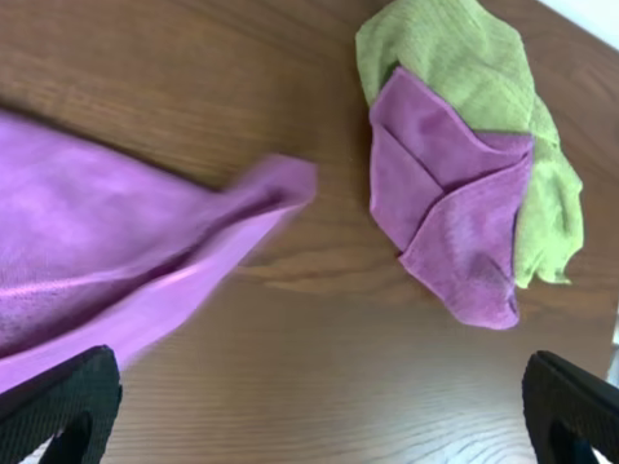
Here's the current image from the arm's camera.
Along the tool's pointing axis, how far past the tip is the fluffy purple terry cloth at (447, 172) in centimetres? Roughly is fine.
30 cm or so.
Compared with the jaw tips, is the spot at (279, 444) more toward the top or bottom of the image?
The spot at (279, 444) is nearer the bottom of the image than the jaw tips.
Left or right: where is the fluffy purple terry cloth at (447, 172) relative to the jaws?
Hmm, right.
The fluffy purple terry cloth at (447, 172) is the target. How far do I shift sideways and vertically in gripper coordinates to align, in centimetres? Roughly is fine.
The gripper should go 12 cm right and 4 cm down.
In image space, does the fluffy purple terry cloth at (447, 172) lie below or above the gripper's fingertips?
In the 2D image, the fluffy purple terry cloth at (447, 172) is above the gripper's fingertips.
